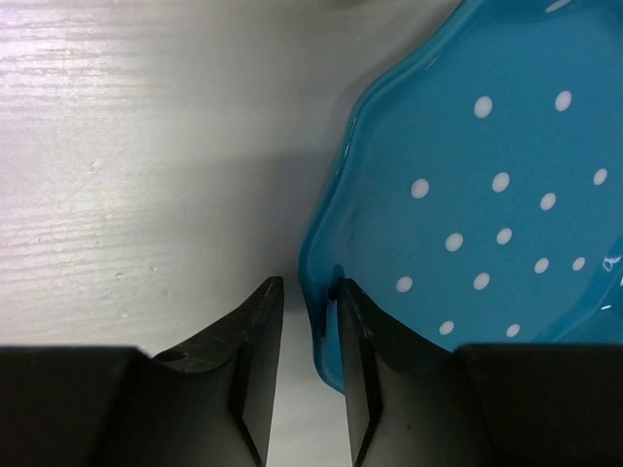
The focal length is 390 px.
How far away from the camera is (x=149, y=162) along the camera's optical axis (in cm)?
12.0

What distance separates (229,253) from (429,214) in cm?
7.9

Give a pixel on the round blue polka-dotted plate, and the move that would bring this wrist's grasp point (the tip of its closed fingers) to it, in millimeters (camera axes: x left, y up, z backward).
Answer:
[487,214], offset (-74, 28, -8)

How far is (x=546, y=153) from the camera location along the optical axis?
0.500ft

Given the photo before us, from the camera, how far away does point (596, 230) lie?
0.583 ft

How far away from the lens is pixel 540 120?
0.145m

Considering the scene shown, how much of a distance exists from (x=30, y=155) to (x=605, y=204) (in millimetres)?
226

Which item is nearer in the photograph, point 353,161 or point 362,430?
point 362,430

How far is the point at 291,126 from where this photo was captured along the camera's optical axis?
0.128 m

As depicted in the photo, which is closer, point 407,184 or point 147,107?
point 147,107

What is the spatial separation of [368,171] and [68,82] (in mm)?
96

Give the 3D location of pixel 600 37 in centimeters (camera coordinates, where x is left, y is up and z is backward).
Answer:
(-10.5, 7.0, -13.7)

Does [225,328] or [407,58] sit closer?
[225,328]

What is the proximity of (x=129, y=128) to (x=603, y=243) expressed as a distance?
8.28 inches

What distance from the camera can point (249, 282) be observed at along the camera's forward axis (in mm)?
146

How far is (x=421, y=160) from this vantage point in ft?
0.459

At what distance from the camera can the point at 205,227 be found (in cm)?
13.3

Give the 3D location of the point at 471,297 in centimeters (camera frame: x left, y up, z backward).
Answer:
(-7.4, -3.0, -17.4)
